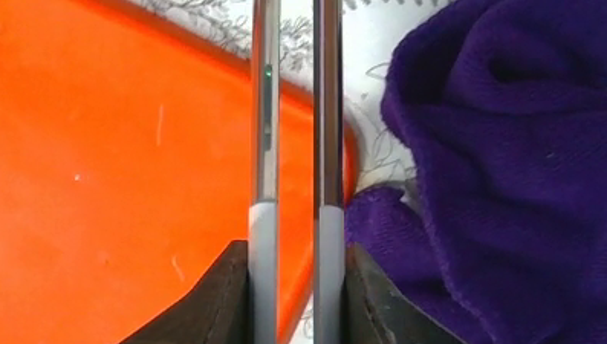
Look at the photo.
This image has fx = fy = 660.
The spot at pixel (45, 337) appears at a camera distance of 10.8 inches.
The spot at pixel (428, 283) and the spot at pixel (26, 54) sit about 6.4 inches from each other.
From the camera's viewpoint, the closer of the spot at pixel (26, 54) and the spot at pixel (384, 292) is the spot at pixel (384, 292).
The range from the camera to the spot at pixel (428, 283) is 8.3 inches.
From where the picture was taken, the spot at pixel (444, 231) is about 7.2 inches away.
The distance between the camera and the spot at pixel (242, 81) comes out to 8.6 inches.
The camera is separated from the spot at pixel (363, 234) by 8.6 inches.
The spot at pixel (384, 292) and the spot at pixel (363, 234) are 4.3 inches apart.
